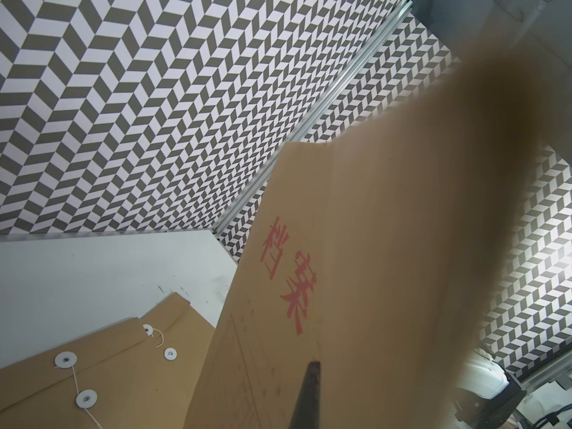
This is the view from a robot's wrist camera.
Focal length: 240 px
1. Which has the larger depth value, the spot at (x=215, y=209) or the spot at (x=59, y=40)?
the spot at (x=215, y=209)
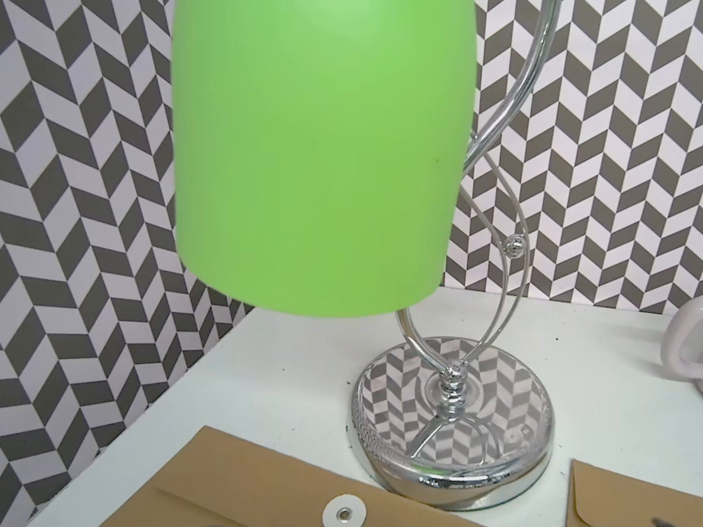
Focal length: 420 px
2. Which has the larger depth value, the spot at (x=463, y=28) or the spot at (x=509, y=369)?
the spot at (x=509, y=369)
